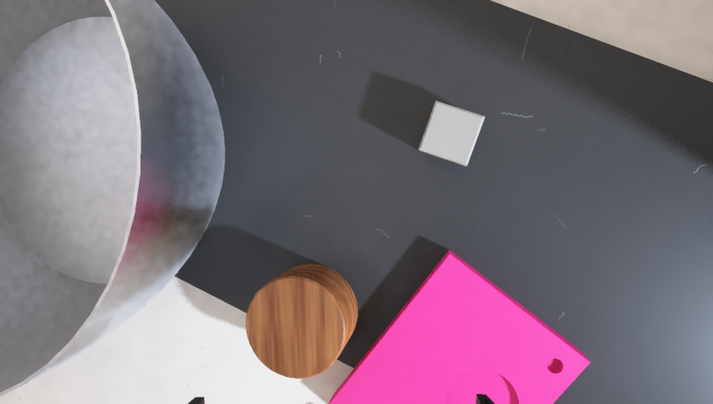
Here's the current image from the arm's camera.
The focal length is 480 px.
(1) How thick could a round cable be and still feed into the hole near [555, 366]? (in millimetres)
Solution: 8
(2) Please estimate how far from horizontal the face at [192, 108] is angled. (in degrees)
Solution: 82
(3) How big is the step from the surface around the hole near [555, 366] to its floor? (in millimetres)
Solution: 4
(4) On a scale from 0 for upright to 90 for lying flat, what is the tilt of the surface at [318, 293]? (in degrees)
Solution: 89
